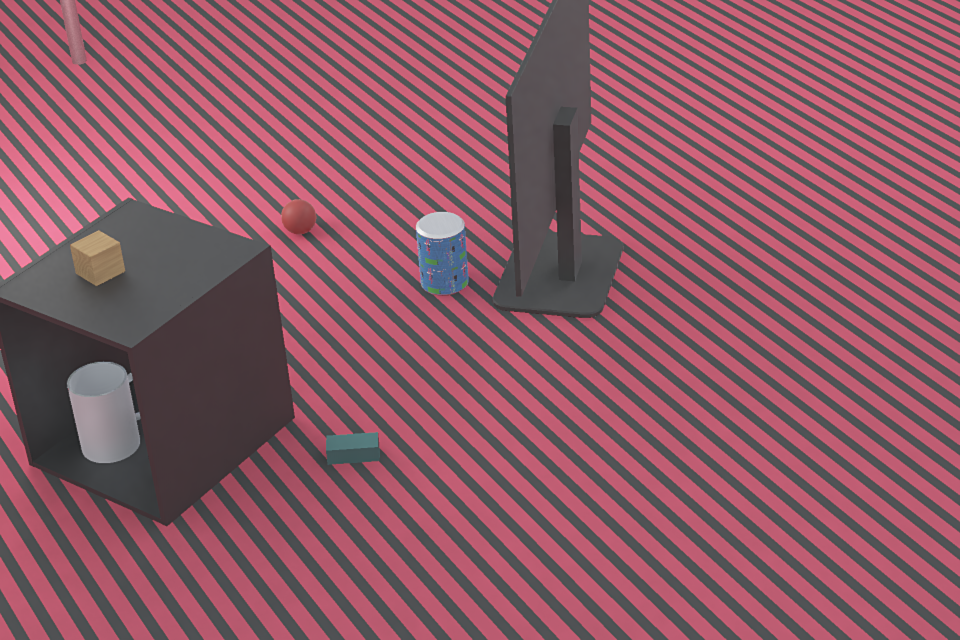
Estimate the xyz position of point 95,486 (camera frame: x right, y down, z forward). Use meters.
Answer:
(-0.516, 0.224, 2.493)

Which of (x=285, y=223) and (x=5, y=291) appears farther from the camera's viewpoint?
(x=285, y=223)

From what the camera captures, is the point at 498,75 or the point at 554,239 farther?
the point at 498,75

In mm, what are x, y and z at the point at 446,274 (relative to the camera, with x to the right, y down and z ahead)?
(-51, -69, 2815)

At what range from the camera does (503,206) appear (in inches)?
120.00

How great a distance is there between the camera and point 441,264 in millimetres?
2804

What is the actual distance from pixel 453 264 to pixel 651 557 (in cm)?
66.4

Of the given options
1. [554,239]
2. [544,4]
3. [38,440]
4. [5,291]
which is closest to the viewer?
[5,291]

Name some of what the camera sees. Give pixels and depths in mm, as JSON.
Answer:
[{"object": "block", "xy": [352, 448], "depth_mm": 2504}, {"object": "monitor", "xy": [552, 176], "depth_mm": 2727}]

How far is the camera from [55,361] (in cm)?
252.6

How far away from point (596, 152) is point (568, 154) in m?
0.47

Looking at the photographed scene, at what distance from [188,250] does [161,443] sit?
0.26 meters

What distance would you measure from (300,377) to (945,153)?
3.869ft

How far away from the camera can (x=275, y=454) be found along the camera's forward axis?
254.2cm

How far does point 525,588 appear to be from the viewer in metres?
2.29

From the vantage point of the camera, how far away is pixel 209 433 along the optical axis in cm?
245.0

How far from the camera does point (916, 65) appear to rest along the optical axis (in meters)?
3.37

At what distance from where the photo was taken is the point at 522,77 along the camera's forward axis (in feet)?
8.10
